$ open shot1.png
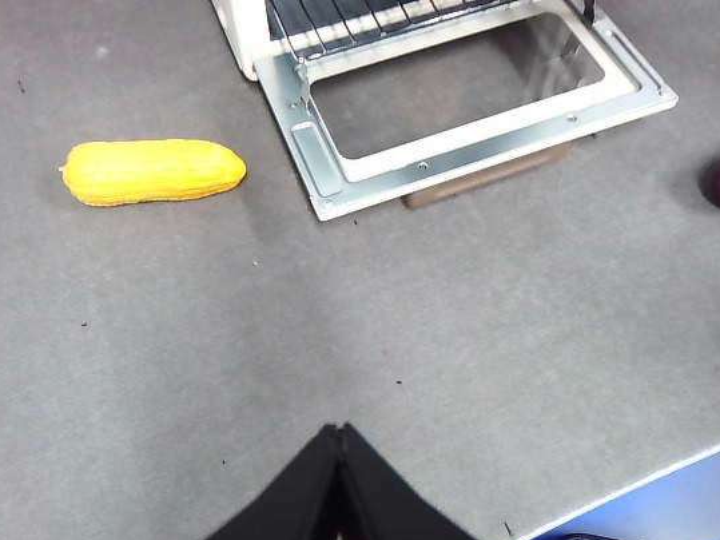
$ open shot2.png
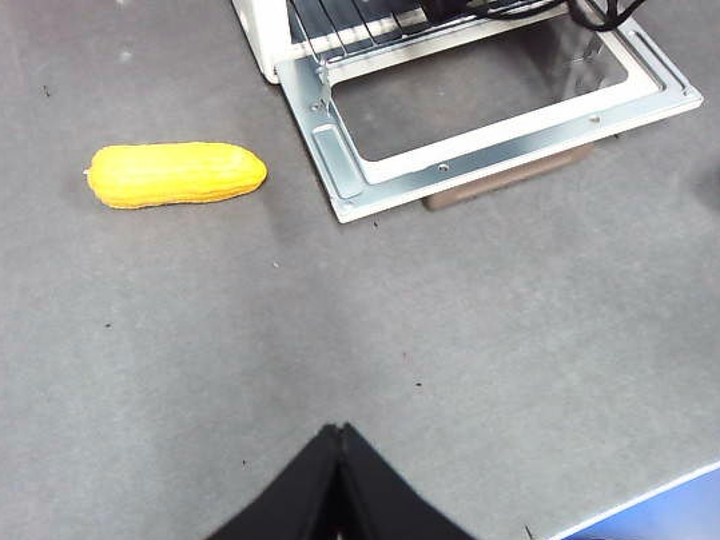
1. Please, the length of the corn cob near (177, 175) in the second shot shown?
about 0.14m
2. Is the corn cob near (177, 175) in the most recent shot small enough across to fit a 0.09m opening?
yes
